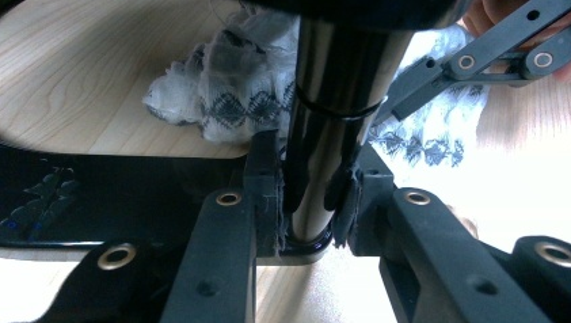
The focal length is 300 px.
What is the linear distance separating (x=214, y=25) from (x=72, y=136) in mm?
107

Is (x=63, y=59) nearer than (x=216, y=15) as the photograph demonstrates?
Yes

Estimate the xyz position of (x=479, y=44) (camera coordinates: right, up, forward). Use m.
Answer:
(0.067, 0.040, 0.100)

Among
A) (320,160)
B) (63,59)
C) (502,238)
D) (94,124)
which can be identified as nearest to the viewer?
(320,160)

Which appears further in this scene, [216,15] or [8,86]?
[216,15]

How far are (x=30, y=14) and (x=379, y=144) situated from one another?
0.741ft

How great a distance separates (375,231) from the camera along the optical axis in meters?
0.08

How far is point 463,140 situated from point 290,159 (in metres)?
0.09

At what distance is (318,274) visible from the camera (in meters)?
0.11

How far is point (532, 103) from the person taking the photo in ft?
0.54

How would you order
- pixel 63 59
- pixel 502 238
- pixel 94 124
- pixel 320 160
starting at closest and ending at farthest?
1. pixel 320 160
2. pixel 502 238
3. pixel 94 124
4. pixel 63 59

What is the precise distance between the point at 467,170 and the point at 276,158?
4.09 inches

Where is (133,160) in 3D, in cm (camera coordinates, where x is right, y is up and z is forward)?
(-6.2, 0.0, 11.9)

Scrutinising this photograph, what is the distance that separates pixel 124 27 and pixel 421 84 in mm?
177

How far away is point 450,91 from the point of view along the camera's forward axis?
12.1cm

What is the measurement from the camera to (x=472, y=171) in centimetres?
13.9

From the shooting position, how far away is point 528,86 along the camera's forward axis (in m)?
0.17

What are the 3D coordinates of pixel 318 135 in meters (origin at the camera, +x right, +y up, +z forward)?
(0.007, 0.006, 0.063)

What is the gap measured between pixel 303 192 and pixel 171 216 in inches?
2.00

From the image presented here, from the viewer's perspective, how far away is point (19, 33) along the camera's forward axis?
17.5cm

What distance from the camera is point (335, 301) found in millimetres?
105

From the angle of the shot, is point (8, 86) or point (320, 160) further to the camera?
point (8, 86)

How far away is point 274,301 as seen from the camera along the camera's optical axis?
104mm
